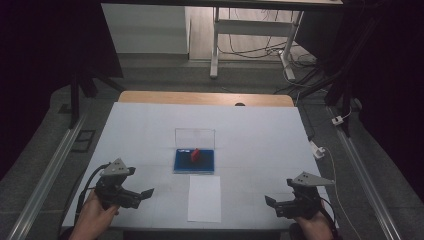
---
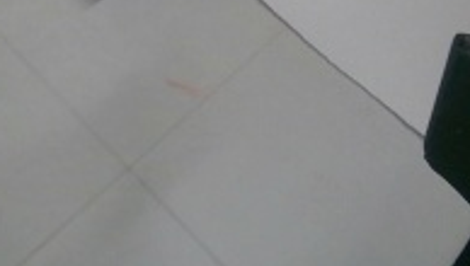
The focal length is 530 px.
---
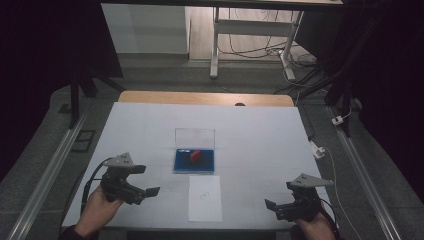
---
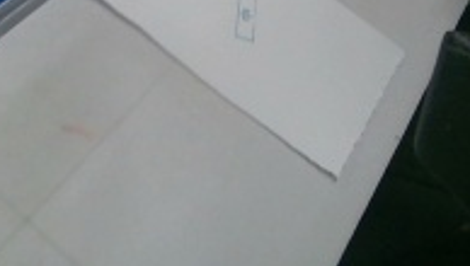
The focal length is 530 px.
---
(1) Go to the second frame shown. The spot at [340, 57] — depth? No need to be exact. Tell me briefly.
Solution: Around 241 mm.
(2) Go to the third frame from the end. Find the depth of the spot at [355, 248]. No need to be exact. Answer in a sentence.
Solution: That's 206 mm.
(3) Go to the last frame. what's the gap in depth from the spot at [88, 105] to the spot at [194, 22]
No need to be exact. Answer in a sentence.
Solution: Depth difference is 42 mm.
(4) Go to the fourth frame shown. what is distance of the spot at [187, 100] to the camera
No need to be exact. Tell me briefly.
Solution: Around 236 mm.
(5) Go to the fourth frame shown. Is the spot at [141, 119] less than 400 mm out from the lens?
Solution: Yes.
